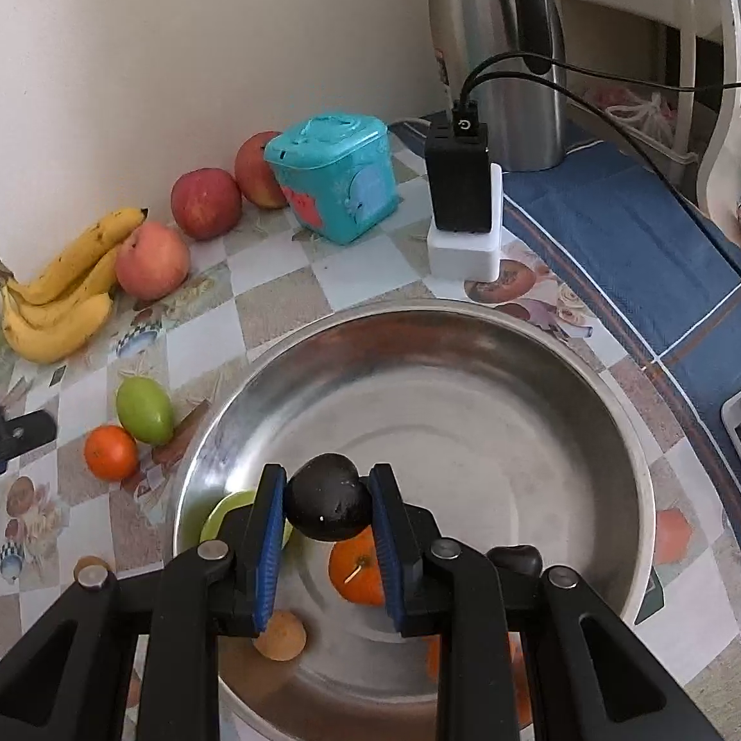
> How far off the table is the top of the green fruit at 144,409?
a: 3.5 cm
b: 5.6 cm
a: 3.5 cm
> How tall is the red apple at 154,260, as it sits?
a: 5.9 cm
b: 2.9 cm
a: 5.9 cm
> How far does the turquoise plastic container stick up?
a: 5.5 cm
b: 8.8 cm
b: 8.8 cm
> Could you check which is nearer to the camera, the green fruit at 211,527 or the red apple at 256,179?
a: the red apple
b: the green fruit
b: the green fruit
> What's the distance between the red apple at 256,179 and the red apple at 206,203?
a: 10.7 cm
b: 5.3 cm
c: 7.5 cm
b: 5.3 cm
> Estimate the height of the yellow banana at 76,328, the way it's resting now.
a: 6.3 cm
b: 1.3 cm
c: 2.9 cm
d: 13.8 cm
a: 6.3 cm
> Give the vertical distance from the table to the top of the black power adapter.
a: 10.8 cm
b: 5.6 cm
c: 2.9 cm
a: 10.8 cm
